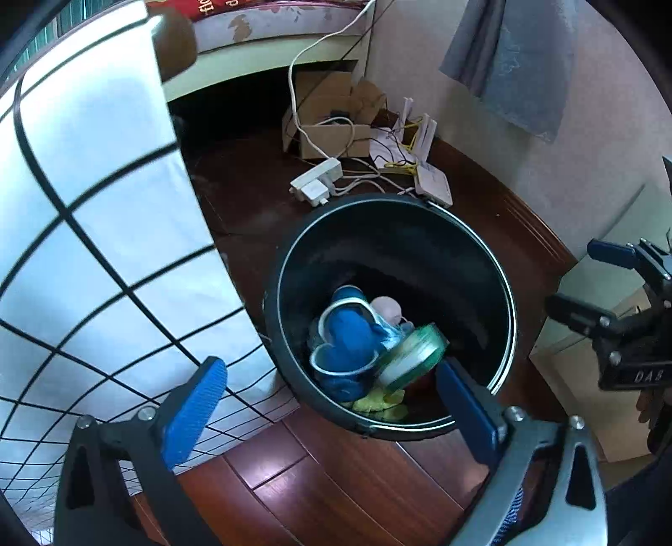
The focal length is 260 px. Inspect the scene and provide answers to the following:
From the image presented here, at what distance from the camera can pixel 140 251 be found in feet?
0.213

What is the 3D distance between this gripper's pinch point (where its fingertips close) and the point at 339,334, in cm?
16.7

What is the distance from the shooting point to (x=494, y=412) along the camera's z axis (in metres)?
0.067

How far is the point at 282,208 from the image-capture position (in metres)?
0.575

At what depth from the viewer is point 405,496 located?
0.304 metres

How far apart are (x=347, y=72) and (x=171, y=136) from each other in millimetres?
931

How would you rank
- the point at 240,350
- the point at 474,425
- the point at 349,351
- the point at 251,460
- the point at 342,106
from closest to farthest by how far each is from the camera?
the point at 474,425
the point at 240,350
the point at 349,351
the point at 251,460
the point at 342,106

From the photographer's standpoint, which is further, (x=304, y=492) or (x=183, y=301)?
(x=304, y=492)

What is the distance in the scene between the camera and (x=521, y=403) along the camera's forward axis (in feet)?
1.230

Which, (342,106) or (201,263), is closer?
(201,263)

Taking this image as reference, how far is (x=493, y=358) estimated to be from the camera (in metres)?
0.199

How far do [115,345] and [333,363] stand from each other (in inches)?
9.35

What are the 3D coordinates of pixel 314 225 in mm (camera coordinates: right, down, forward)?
(-13, -58, 240)

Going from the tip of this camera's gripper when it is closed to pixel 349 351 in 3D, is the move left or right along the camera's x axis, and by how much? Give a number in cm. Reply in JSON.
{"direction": "right", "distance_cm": 2.4}

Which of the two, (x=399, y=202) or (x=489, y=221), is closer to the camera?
(x=399, y=202)

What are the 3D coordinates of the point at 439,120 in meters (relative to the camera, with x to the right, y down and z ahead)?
(0.349, -0.521, 0.627)

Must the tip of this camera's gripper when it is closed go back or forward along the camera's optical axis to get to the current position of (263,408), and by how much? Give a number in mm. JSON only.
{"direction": "forward", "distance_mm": 79}

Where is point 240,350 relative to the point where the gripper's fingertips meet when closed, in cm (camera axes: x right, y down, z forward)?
(-4.8, 0.1, 0.2)

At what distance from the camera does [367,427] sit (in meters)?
0.150

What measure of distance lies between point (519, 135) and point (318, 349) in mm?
723

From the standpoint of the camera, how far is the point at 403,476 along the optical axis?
0.323 meters

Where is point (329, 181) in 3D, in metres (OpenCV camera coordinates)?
(0.001, -0.245, 0.567)

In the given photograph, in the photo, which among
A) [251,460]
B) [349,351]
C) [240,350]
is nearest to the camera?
[240,350]

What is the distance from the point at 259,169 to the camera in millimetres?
645

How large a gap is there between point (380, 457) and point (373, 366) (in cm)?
21.2

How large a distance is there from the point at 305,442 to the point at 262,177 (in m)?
0.624

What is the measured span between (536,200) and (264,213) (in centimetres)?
74.6
